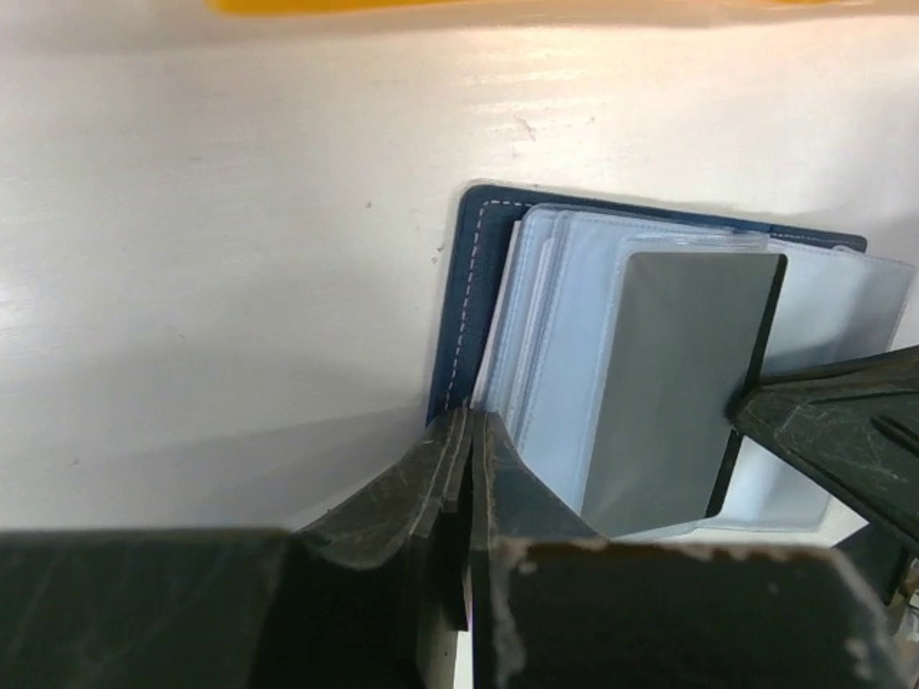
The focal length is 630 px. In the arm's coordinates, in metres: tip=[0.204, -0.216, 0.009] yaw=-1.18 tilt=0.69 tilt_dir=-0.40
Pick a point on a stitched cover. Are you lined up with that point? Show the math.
Stitched cover: pixel (467, 273)
Spot straight below the gripper: (464, 412)
Offset right in the picture ≈ 0.002 m
Offset up in the picture ≈ 0.036 m
Picture right, in the arm's axes = (cos(yaw), sin(yaw)) = (cos(-1.18), sin(-1.18)) = (0.381, -0.925)
Picture up, in the arm's axes = (-sin(yaw), cos(yaw)) = (0.925, 0.381)
Move = offset right × picture right + offset up × picture up = 0.002 × (0.381, -0.925) + 0.036 × (0.925, 0.381) = (0.034, 0.012) m
Target = tip + move = (0.204, -0.216) + (0.034, 0.012) = (0.238, -0.204) m
Distance to move = √(0.034² + 0.012²) = 0.036 m
Lined up (within 0.02 m)? 0.036 ≥ 0.02, so no
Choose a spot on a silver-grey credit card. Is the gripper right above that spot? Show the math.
Silver-grey credit card: pixel (672, 381)
Spot straight below the gripper: (464, 412)
Offset right in the picture ≈ 0.060 m
Offset up in the picture ≈ -0.002 m
Picture right, in the arm's axes = (cos(yaw), sin(yaw)) = (cos(-1.18), sin(-1.18)) = (0.381, -0.925)
Picture up, in the arm's axes = (-sin(yaw), cos(yaw)) = (0.925, 0.381)
Move = offset right × picture right + offset up × picture up = 0.060 × (0.381, -0.925) + (-0.002) × (0.925, 0.381) = (0.021, -0.056) m
Target = tip + move = (0.204, -0.216) + (0.021, -0.056) = (0.225, -0.272) m
Distance to move = √(0.021² + (-0.056)²) = 0.060 m
Lined up (within 0.02 m)? 0.060 ≥ 0.02, so no
